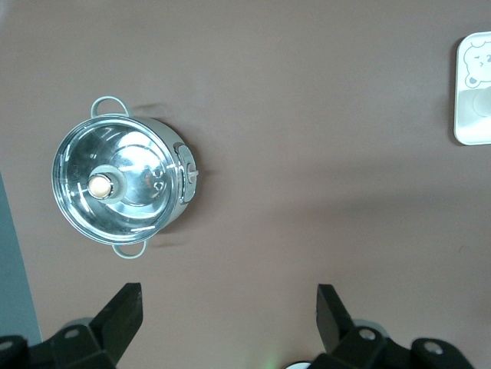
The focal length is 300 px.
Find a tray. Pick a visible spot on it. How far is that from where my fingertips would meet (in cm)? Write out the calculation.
Where the fingertips would meet: at (229, 300), depth ≈ 16.4 cm
Tray: at (472, 92), depth ≈ 61.4 cm
Forward = object depth - fingertip depth = 61.4 - 16.4 = 45.0 cm
Right of the fingertips ≈ 47.7 cm
Down from the fingertips ≈ -26.0 cm
Distance = √(forward² + right² + down²) = √(45.0² + 47.7² + (-26.0)²) = 70.5 cm
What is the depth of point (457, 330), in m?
0.699
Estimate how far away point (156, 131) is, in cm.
54.5
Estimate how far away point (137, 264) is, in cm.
71.6
